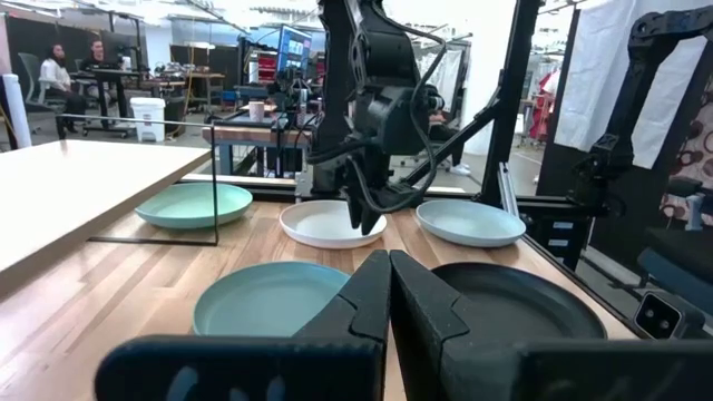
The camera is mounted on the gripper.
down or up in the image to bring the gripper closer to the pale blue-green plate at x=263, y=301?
down
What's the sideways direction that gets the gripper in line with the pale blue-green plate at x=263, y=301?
left
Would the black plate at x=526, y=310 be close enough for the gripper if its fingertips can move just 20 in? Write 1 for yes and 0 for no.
1
